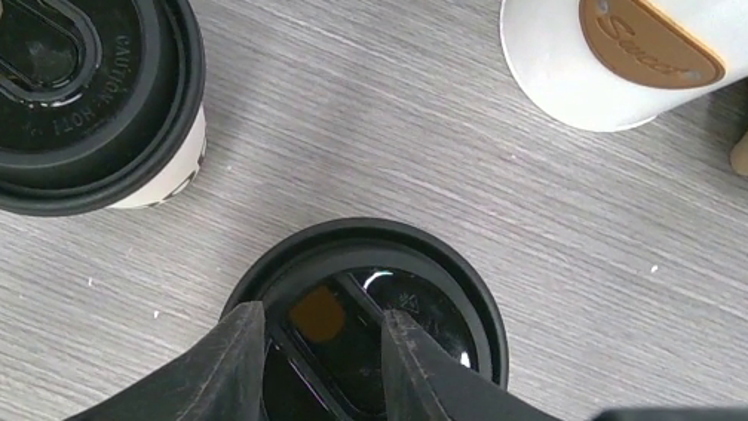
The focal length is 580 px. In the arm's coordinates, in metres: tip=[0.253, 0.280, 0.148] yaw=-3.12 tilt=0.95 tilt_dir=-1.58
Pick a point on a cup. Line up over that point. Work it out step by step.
Cup: pixel (49, 65)
Spot straight below the gripper: (318, 325)
Offset right in the picture ≈ -0.075 m
Offset up in the picture ≈ 0.071 m
Picture right, in the arm's axes = (cos(yaw), sin(yaw)) = (cos(-3.12), sin(-3.12)) = (-1.000, -0.022)
Picture up, in the arm's axes = (-sin(yaw), cos(yaw)) = (0.022, -1.000)
Move = offset right * picture right + offset up * picture up = -0.075 * (-1.000, -0.022) + 0.071 * (0.022, -1.000) = (0.077, -0.069) m
New position = tip + move = (0.253, 0.280) + (0.077, -0.069) = (0.330, 0.211) m
Distance to move = sqrt(0.077^2 + (-0.069)^2) = 0.103 m
Lined up to begin with (within 0.02 m)? 0.103 >= 0.02, so no
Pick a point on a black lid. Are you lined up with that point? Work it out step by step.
Black lid: pixel (325, 283)
Spot straight below the gripper: (318, 325)
Offset right in the picture ≈ 0.002 m
Offset up in the picture ≈ 0.011 m
Picture right, in the arm's axes = (cos(yaw), sin(yaw)) = (cos(-3.12), sin(-3.12)) = (-1.000, -0.022)
Picture up, in the arm's axes = (-sin(yaw), cos(yaw)) = (0.022, -1.000)
Move = offset right * picture right + offset up * picture up = 0.002 * (-1.000, -0.022) + 0.011 * (0.022, -1.000) = (-0.002, -0.011) m
New position = tip + move = (0.253, 0.280) + (-0.002, -0.011) = (0.251, 0.269) m
Distance to move = sqrt((-0.002)^2 + (-0.011)^2) = 0.011 m
Lined up (within 0.02 m)? 0.011 < 0.02, so yes
